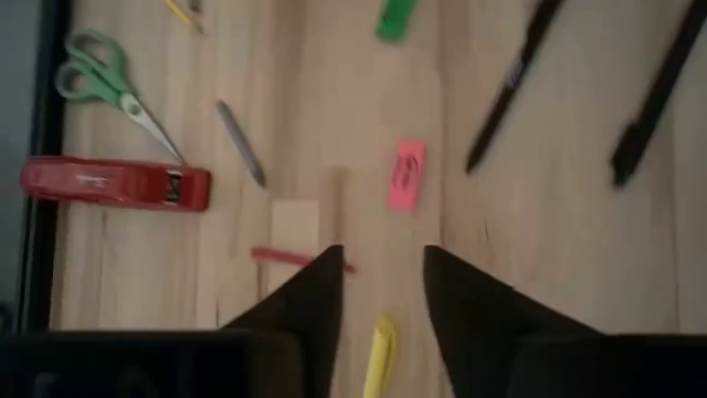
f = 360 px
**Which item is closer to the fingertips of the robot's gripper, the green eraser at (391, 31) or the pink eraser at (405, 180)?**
The pink eraser

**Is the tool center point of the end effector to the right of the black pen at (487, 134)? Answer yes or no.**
No

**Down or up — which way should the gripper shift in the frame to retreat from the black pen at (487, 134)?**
Down

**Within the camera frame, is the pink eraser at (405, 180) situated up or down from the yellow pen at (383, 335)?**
Up

